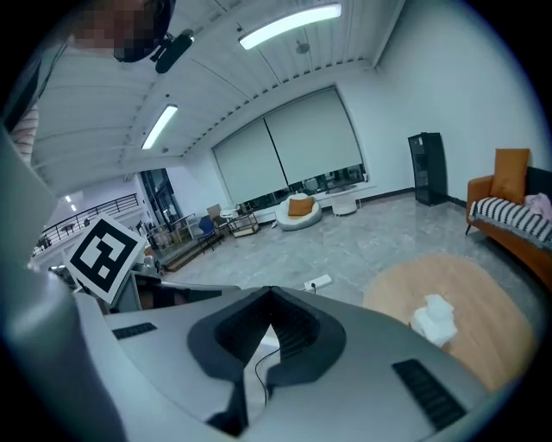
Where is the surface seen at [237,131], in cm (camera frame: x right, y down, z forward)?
(-88.7, -237.5, 288.6)

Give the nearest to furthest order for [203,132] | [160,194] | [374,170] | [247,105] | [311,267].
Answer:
[311,267] → [374,170] → [247,105] → [203,132] → [160,194]

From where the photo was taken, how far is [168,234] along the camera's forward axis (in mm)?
3984

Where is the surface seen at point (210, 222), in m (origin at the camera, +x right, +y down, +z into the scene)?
(-1.552, -0.044, 3.126)

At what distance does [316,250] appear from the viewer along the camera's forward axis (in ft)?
4.941

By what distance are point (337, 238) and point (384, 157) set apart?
2053 millimetres

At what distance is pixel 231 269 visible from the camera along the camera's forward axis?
1771 millimetres

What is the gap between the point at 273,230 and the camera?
280.4cm

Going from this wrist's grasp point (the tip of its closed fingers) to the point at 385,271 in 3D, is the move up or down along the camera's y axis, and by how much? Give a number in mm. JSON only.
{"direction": "down", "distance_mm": 126}

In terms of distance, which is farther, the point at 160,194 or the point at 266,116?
the point at 160,194

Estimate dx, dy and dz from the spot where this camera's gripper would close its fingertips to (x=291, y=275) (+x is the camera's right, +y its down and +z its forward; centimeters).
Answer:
(19.7, 46.8, 114.5)

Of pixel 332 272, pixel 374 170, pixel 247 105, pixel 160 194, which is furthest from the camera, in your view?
pixel 160 194

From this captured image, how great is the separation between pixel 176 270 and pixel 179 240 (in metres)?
2.029

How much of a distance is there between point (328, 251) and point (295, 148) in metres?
2.366

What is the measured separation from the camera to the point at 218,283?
4.977 ft

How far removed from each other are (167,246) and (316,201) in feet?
16.648

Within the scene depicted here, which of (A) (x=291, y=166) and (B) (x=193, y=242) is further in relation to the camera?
(B) (x=193, y=242)

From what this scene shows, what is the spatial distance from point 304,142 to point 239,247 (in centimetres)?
262.4

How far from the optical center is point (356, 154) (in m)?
2.277

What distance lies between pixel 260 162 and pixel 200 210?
2603mm

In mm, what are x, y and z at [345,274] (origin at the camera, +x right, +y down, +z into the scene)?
(630, 431, 995)

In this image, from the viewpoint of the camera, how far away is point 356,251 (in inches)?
46.92

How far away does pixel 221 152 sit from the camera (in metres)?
3.259

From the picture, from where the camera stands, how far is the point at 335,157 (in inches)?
96.74

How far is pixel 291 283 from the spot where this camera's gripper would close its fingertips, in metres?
1.167

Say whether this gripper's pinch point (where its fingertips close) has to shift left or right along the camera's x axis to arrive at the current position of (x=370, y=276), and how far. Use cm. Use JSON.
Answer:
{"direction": "right", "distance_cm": 78.5}

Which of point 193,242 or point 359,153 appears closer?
point 359,153
